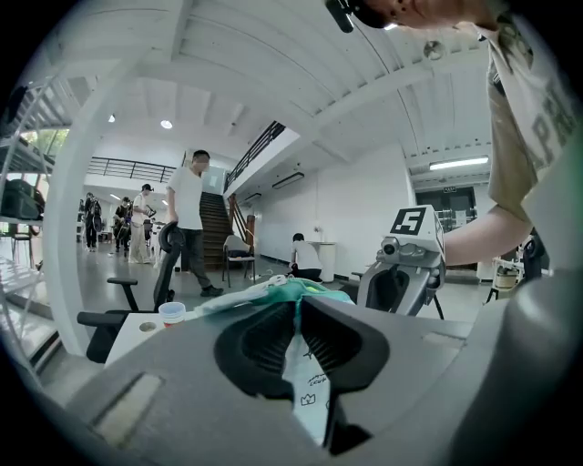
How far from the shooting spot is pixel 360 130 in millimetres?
1880

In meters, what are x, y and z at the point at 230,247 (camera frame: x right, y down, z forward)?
(-1.038, 0.316, 2.116)

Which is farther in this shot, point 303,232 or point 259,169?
point 303,232

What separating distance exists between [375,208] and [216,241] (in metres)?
3.847

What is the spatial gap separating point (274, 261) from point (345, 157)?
3.465 meters

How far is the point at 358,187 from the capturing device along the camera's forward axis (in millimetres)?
2495

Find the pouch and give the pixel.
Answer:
[307,383]

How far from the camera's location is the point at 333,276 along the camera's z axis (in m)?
2.709

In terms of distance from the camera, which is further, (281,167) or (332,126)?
(281,167)

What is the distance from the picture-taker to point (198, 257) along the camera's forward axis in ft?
4.866

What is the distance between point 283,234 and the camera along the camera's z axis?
4.115m

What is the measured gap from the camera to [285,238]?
4034 millimetres

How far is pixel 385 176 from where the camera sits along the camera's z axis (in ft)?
6.870

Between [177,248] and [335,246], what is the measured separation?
2.655 metres

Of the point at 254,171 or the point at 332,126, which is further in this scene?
the point at 254,171

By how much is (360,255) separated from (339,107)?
2374 millimetres

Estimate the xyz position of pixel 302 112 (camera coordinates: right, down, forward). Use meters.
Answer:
(0.133, -1.657, 1.624)

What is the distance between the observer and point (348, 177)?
2672mm
